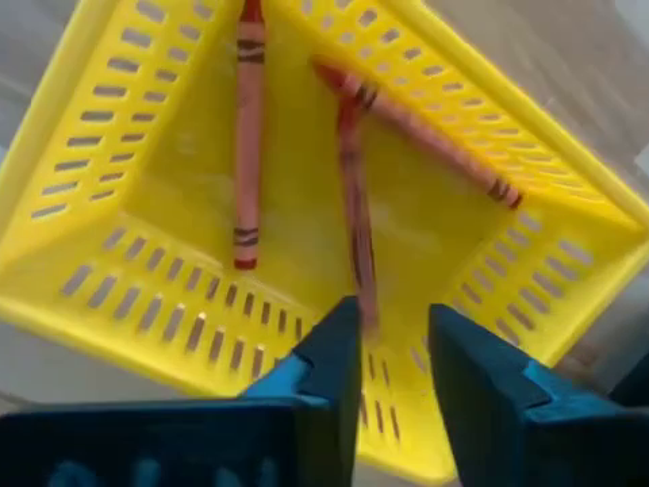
- Camera distance of the yellow slotted plastic bin at [112, 291], in inches? Number only.
= 5.2
- Camera distance of the point at [357, 46], in inches? Number only.
= 5.2
- Camera distance of the point at [168, 360], in inches? Number only.
= 4.8
- Camera distance of the reddish crayon at [356, 217], in inches? Number only.
= 6.4
